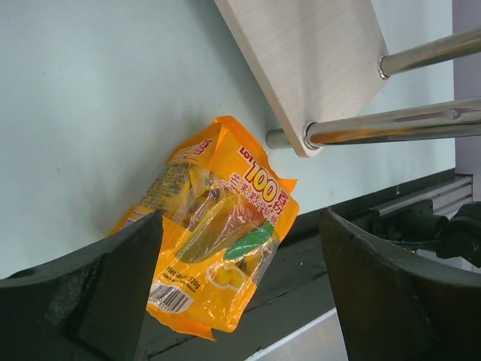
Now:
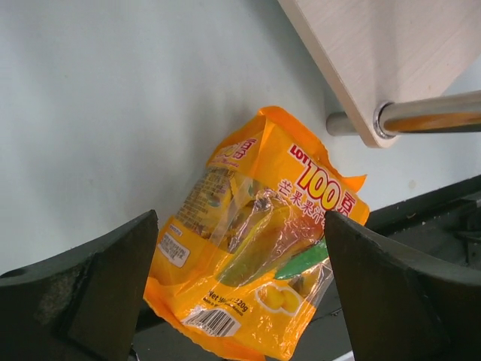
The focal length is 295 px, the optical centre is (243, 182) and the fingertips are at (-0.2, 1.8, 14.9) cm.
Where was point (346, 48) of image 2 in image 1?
[283, 78]
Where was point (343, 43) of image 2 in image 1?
[281, 74]
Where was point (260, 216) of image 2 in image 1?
[214, 202]
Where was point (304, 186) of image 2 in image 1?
[250, 180]
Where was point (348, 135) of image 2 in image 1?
[283, 148]
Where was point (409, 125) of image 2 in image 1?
[329, 138]
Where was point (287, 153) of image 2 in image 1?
[237, 153]
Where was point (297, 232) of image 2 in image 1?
[243, 217]
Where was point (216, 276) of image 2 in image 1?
[176, 253]
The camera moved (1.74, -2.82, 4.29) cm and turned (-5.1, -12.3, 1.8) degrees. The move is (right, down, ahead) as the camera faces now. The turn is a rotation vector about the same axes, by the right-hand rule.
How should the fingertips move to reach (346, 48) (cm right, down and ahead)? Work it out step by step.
In image 1: (283, 78)
Lens distortion: small, but the point shifts too little to triangulate reliably
Depth ≈ 21.8 cm
Right of the camera ≈ 7.8 cm
Down from the camera ≈ -10.0 cm
From the fingertips = (right, down, depth) - fingertips = (7.8, -10.0, 21.8) - (-0.2, 1.8, 14.9) = (8.0, -11.8, 6.9) cm
Between the fingers? no
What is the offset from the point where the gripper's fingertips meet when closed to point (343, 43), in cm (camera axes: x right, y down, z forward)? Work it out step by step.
In image 1: (281, 74)
Lens distortion: small
Corrected for the turn = (281, 74) rotated by (5.1, 12.3, -1.8) degrees = (347, 34)
Parallax in y = 34 - 43 = -9 px, too small to triangulate
Depth ≈ 21.6 cm
Right of the camera = (x - centre x) × depth / focal length = (343 - 243) × 21.6 / 295 = 7.3 cm
Down from the camera = (y - centre y) × depth / focal length = (43 - 182) × 21.6 / 295 = -10.2 cm
From the fingertips = (right, down, depth) - fingertips = (7.3, -10.2, 21.6) - (-0.2, 1.8, 14.9) = (7.5, -12.0, 6.7) cm
Between the fingers? no
